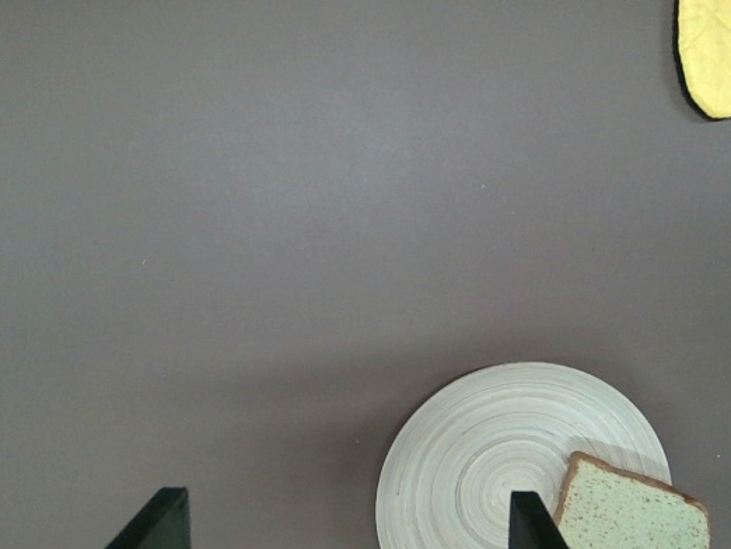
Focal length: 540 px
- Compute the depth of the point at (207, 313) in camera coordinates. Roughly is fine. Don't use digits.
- Fifty-five centimetres
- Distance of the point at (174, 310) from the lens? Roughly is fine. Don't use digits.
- Fifty-five centimetres
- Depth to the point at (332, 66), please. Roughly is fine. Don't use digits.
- Fifty-three centimetres
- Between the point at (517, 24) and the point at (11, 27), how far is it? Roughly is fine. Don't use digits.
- Forty-eight centimetres
